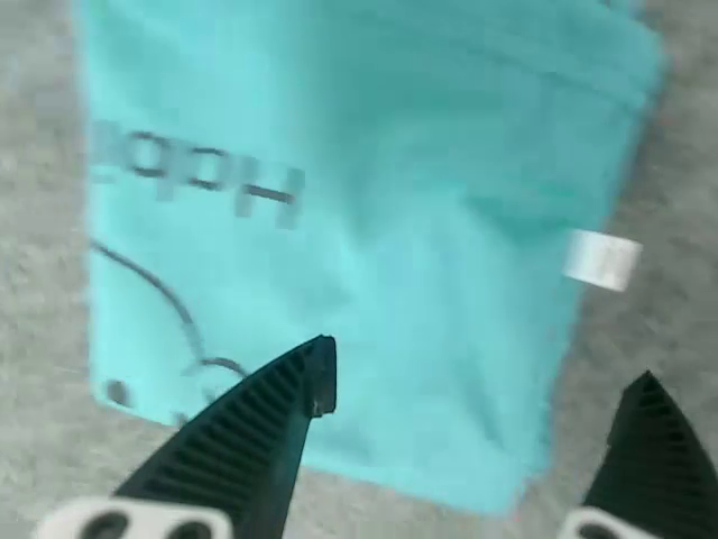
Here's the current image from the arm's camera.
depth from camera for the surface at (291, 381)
11.3 centimeters
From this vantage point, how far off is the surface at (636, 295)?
16.8 centimeters
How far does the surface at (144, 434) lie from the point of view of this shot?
20.3 centimeters
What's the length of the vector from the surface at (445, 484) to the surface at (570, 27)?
16.4 centimeters
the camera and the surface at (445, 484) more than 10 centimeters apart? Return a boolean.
true
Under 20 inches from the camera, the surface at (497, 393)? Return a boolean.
true
